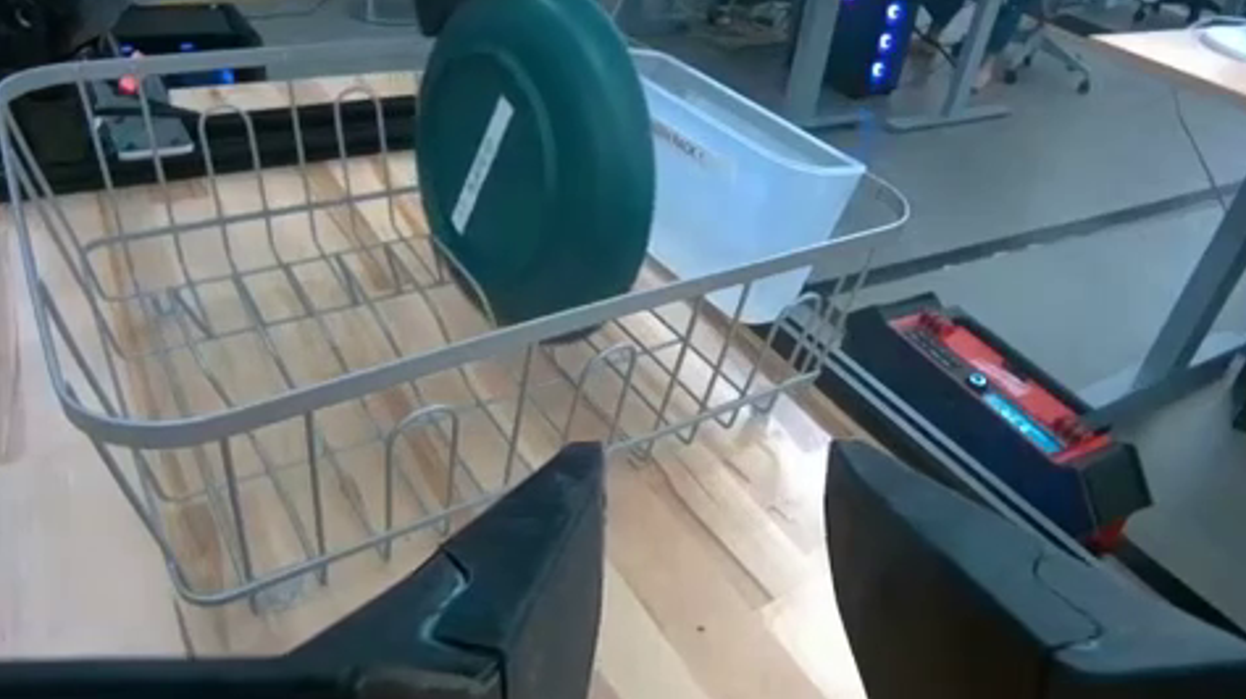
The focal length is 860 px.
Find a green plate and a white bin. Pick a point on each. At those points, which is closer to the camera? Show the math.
Green plate: at (534, 143), depth ≈ 39.4 cm
White bin: at (755, 180), depth ≈ 44.8 cm
Compare the depths: 39.4 < 44.8
Closer to the camera: green plate
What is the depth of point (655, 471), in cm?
45.7
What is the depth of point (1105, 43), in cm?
162.8
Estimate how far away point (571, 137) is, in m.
0.379
